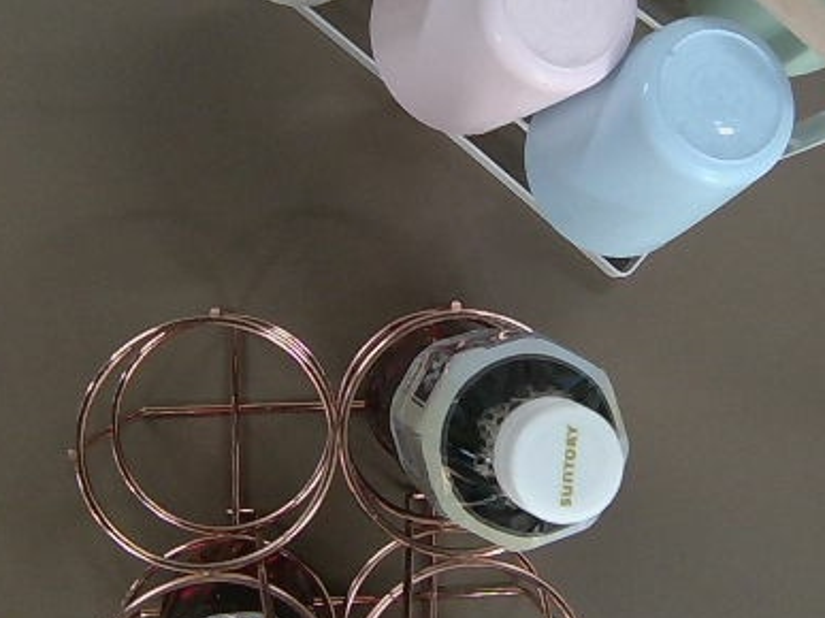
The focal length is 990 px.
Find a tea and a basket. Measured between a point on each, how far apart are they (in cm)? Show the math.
Tea: at (514, 429), depth ≈ 26.0 cm
Basket: at (203, 444), depth ≈ 44.7 cm
Offset across the image ≈ 13.3 cm
Depth offset = 44.7 − 26.0 = 18.7 cm
Distance = √(offset across the image² + depth offset²) = √(13.3² + 18.7²) = 22.9 cm
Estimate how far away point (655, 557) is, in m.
0.47
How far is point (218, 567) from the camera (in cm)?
35.2
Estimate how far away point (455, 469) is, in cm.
28.5
